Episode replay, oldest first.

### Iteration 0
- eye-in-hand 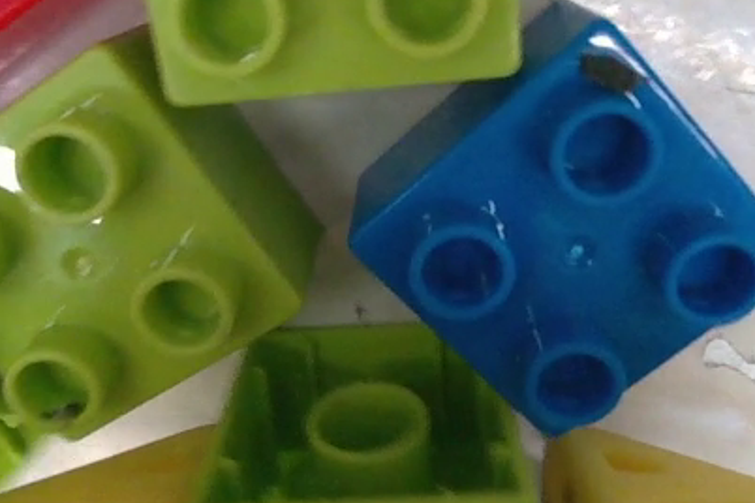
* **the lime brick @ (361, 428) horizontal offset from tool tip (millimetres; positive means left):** 4

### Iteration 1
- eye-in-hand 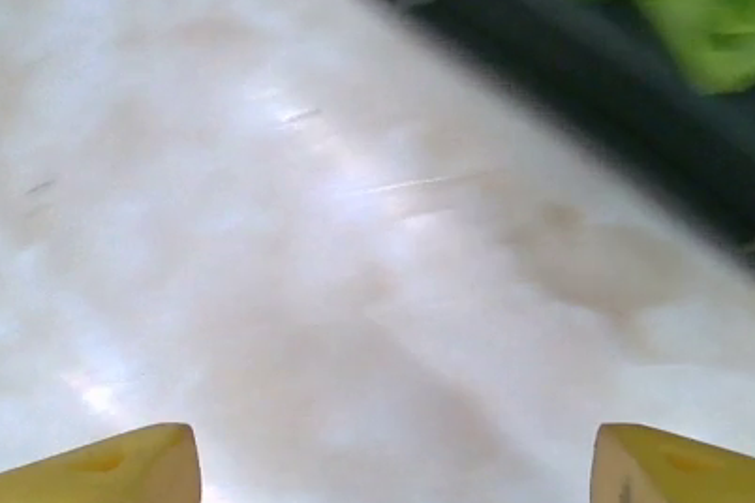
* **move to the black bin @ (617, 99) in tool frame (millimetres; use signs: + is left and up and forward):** (-46, 22, 74)
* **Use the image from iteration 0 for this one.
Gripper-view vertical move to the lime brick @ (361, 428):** up
